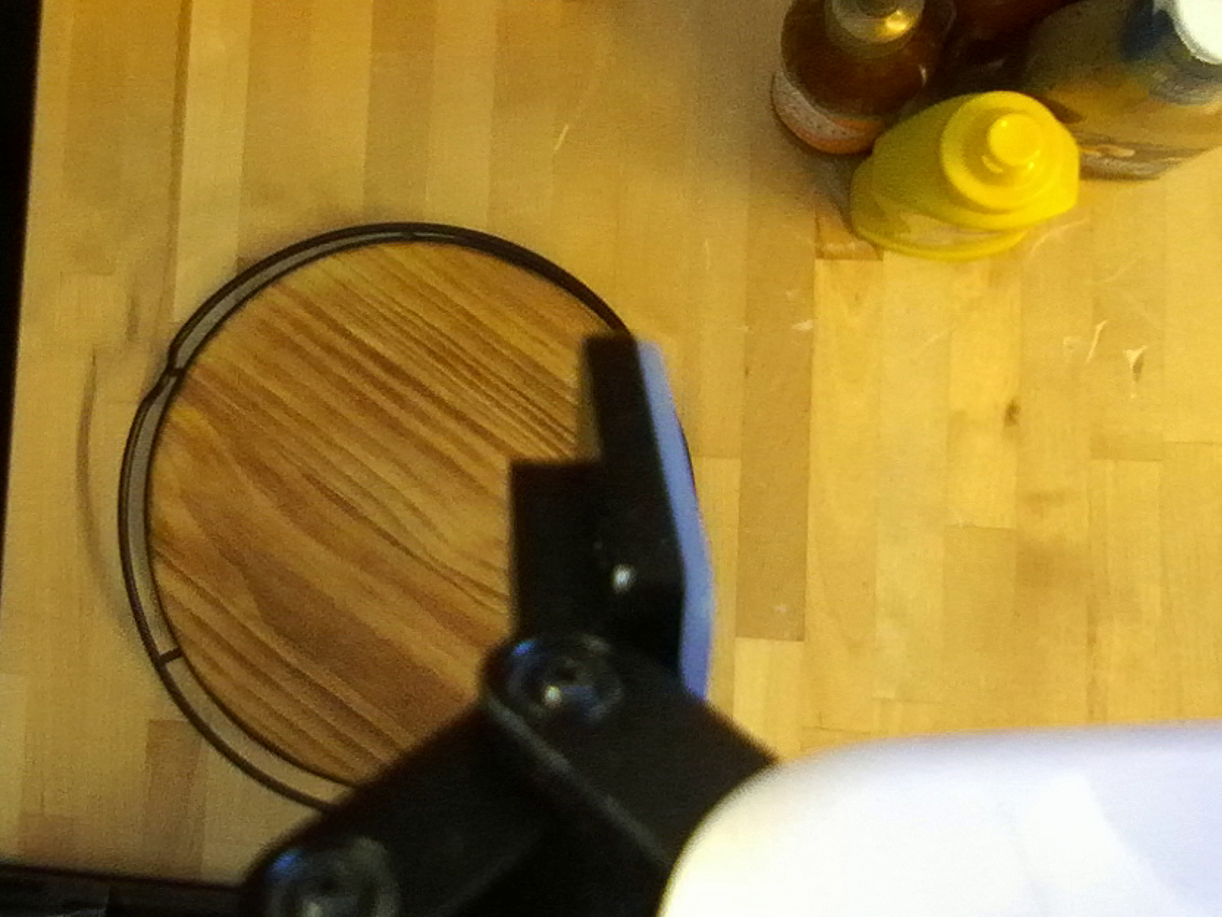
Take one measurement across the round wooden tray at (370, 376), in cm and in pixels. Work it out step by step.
True size ≈ 24.1 cm
Opposite edges: (226, 754), (440, 226)
Apparent size = √((440 - 226)² + (754 - 226)²) = 570 px
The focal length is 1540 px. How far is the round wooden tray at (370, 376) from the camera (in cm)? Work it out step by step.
Depth = focal length · true size / apparent size = 1540 · 24.1 / 570 = 65.1 cm
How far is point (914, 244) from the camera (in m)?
0.604
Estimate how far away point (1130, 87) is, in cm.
49.7
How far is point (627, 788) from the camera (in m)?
0.096
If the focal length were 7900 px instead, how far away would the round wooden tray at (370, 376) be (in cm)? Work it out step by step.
Depth = focal length · true size / apparent size = 7900 · 24.1 / 570 = 334.0 cm
